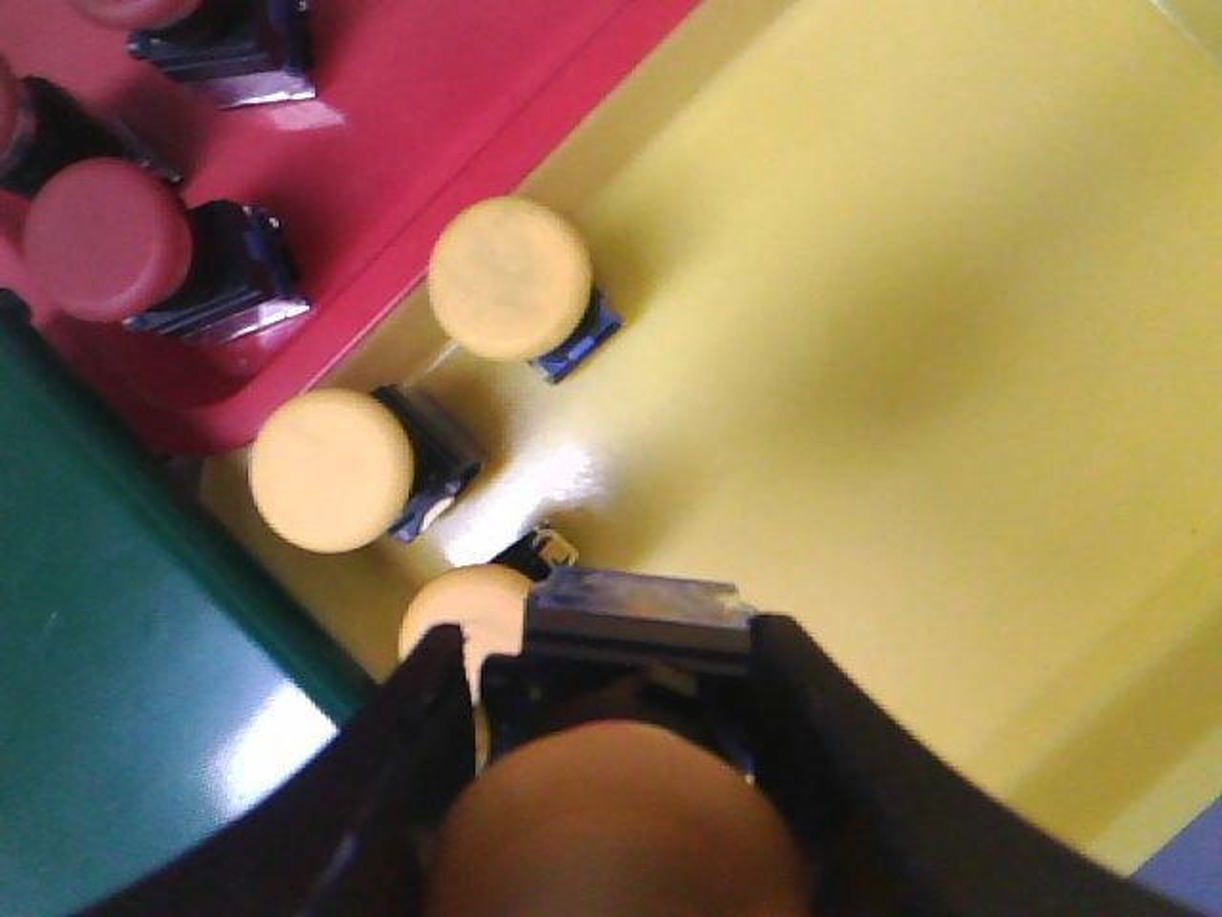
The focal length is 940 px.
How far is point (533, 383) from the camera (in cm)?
29.3
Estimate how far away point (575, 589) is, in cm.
12.7
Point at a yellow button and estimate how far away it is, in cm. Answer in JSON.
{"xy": [333, 463], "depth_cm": 22.1}
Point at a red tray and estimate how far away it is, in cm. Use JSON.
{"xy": [447, 96], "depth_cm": 29.3}
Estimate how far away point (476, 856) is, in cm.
8.3
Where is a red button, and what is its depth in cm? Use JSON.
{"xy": [107, 230], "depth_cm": 22.2}
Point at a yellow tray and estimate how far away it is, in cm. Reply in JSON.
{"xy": [905, 392], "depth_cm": 28.3}
